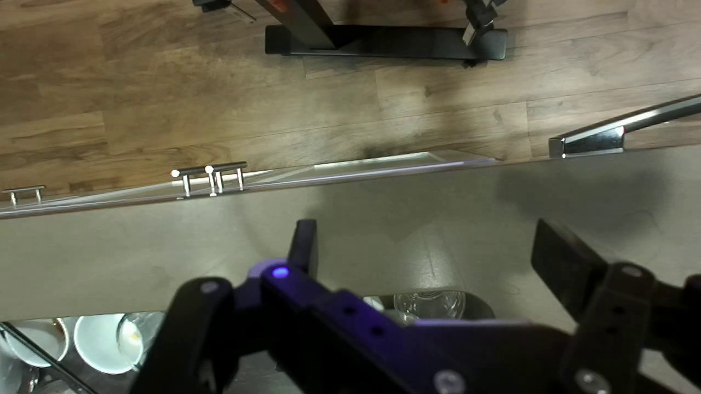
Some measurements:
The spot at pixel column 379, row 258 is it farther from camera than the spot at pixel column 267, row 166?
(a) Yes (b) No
(b) No
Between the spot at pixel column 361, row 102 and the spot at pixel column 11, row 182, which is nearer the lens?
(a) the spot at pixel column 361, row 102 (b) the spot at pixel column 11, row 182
(a) the spot at pixel column 361, row 102
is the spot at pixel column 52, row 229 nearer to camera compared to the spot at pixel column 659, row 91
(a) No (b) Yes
(b) Yes
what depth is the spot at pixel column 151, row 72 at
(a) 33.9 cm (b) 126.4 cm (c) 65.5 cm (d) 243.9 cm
(b) 126.4 cm
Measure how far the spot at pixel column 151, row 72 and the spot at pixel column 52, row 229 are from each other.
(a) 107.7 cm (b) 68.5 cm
(a) 107.7 cm
